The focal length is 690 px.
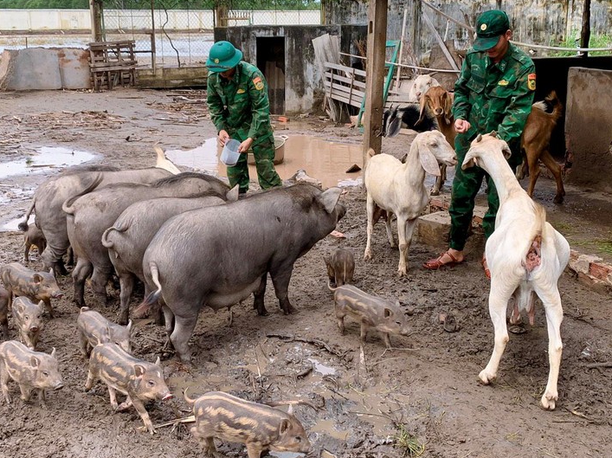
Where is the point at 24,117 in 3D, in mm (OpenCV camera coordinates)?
(-6560, -2603, 15912)

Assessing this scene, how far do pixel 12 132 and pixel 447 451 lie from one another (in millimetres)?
12602

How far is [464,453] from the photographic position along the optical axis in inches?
155

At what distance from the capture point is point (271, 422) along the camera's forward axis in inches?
148

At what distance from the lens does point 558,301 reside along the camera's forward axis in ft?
14.3

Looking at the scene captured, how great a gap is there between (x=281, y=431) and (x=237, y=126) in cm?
461

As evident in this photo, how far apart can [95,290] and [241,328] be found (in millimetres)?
1378

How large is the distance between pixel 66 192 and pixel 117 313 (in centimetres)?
122

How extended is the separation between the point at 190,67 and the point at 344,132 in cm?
999

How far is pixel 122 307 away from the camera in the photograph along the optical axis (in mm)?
5586

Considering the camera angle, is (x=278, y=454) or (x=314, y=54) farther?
(x=314, y=54)

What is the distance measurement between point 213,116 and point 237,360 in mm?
3487

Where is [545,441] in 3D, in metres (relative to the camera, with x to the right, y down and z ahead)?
(1.37, 1.22, 4.01)

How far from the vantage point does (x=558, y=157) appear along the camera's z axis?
1018 cm

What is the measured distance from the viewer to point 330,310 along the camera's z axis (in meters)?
5.95

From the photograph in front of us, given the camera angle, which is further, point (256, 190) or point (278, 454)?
point (256, 190)

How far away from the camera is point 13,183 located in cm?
996

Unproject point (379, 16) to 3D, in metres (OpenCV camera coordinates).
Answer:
(0.86, -2.48, 8.03)

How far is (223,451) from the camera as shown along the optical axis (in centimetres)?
407

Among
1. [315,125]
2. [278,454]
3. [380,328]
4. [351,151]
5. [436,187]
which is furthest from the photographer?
[315,125]

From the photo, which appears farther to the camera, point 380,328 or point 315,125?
point 315,125

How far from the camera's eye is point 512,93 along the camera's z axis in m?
6.09

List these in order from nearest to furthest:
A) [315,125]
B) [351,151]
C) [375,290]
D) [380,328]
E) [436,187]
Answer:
[380,328]
[375,290]
[436,187]
[351,151]
[315,125]
